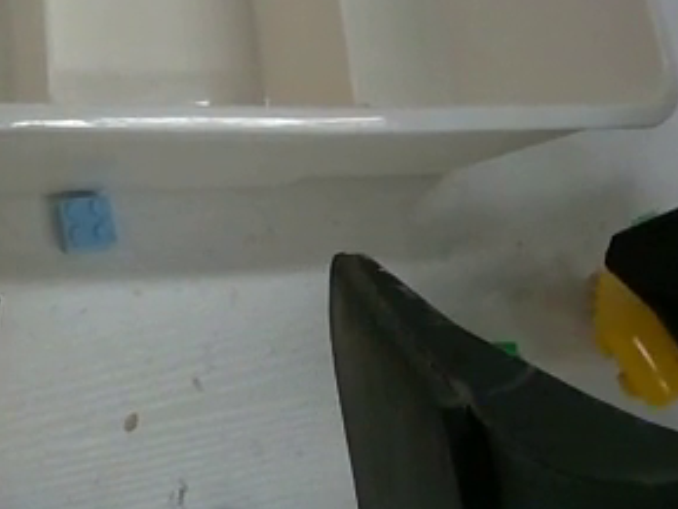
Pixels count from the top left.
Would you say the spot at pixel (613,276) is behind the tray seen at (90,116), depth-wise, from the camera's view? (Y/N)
Y
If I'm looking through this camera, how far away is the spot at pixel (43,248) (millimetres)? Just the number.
283
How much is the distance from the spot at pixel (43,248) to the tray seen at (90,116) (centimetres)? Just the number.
9.5
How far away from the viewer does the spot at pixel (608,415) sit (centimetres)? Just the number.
9.0
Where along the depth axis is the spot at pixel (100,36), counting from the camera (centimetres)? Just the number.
29.7
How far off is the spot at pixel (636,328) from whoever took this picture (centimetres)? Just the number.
31.7
